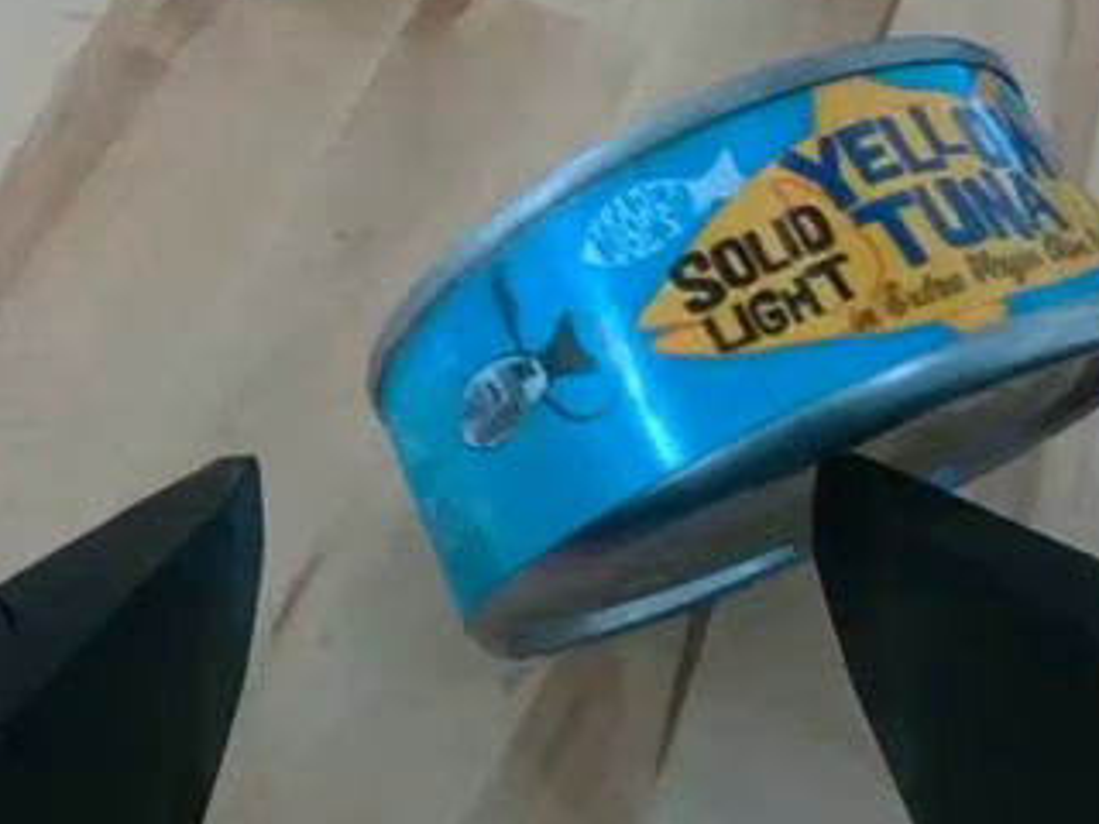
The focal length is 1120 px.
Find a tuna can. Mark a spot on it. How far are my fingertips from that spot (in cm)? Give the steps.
Where the fingertips would meet: pixel (548, 496), depth ≈ 11.0 cm
Tuna can: pixel (815, 276), depth ≈ 9.5 cm
Ahead = object depth − fingertip depth = 9.5 − 11.0 = -1.5 cm
Right of the fingertips ≈ 2.1 cm
Down from the fingertips ≈ -2.1 cm
Distance = √(ahead² + right² + down²) = √((-1.5)² + 2.1² + (-2.1)²) = 3.3 cm
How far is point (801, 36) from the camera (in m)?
0.222
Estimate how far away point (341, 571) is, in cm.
16.1
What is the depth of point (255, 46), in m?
0.208
